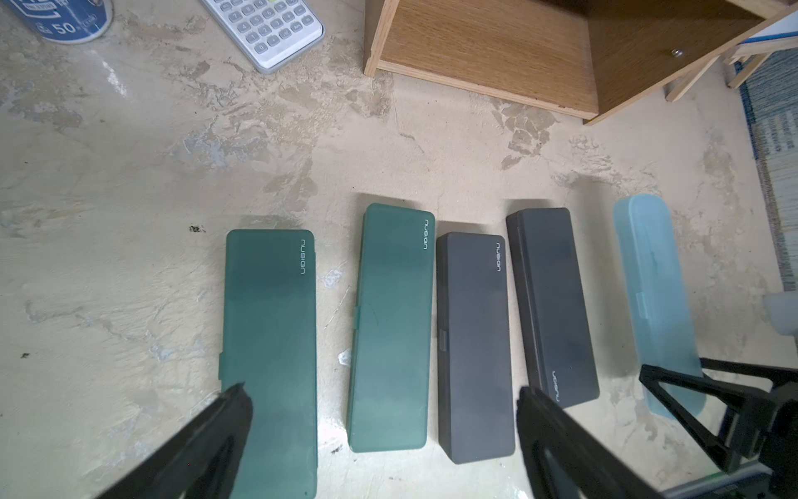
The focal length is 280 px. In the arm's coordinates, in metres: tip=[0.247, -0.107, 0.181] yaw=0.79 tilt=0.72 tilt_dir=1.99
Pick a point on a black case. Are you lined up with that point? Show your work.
Black case: pixel (475, 375)
Spot straight below the gripper: (331, 339)
Gap right in the image ~ 0.129 m
Gap up in the image ~ -0.032 m
Image right, in the arm's axes = (cos(yaw), sin(yaw)) = (cos(0.79), sin(0.79)) = (0.704, 0.710)
Image up, in the arm's axes = (-sin(yaw), cos(yaw)) = (-0.710, 0.704)
Move = gap right * image right + gap up * image up = 0.129 * (0.704, 0.710) + (-0.032) * (-0.710, 0.704) = (0.114, 0.069) m
New position = tip + move = (0.247, -0.107) + (0.114, 0.069) = (0.361, -0.038) m
Length of the move = sqrt(0.114**2 + 0.069**2) = 0.133 m
Lined up (within 0.02 m)? 0.133 >= 0.02, so no
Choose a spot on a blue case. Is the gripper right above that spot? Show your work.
Blue case: pixel (641, 213)
Spot straight below the gripper: (331, 339)
Gap right in the image ~ 0.313 m
Gap up in the image ~ 0.115 m
Image right, in the arm's axes = (cos(yaw), sin(yaw)) = (cos(0.79), sin(0.79)) = (0.704, 0.710)
Image up, in the arm's axes = (-sin(yaw), cos(yaw)) = (-0.710, 0.704)
Move = gap right * image right + gap up * image up = 0.313 * (0.704, 0.710) + 0.115 * (-0.710, 0.704) = (0.139, 0.303) m
New position = tip + move = (0.247, -0.107) + (0.139, 0.303) = (0.386, 0.196) m
Length of the move = sqrt(0.139**2 + 0.303**2) = 0.333 m
Lined up (within 0.02 m)? 0.333 >= 0.02, so no
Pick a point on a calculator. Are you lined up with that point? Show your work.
Calculator: pixel (272, 28)
Spot straight below the gripper: (331, 339)
Gap right in the image ~ -0.065 m
Gap up in the image ~ 0.267 m
Image right, in the arm's axes = (cos(yaw), sin(yaw)) = (cos(0.79), sin(0.79)) = (0.704, 0.710)
Image up, in the arm's axes = (-sin(yaw), cos(yaw)) = (-0.710, 0.704)
Move = gap right * image right + gap up * image up = -0.065 * (0.704, 0.710) + 0.267 * (-0.710, 0.704) = (-0.235, 0.142) m
New position = tip + move = (0.247, -0.107) + (-0.235, 0.142) = (0.012, 0.035) m
Length of the move = sqrt((-0.235)**2 + 0.142**2) = 0.275 m
Lined up (within 0.02 m)? 0.275 >= 0.02, so no
